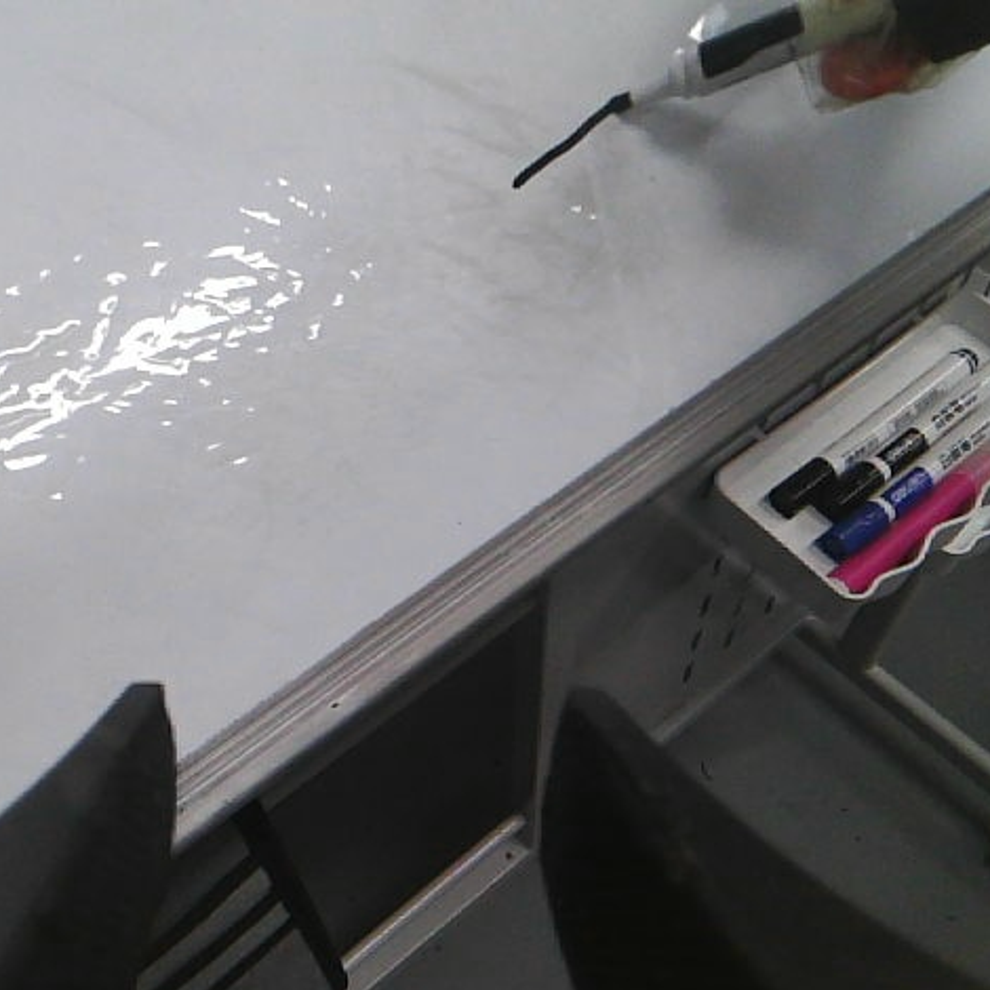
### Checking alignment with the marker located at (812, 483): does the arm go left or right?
Right

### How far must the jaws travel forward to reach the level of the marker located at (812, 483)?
36.1 cm

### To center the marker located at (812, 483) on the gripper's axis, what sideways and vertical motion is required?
Right by 21.9 cm, then down by 11.1 cm

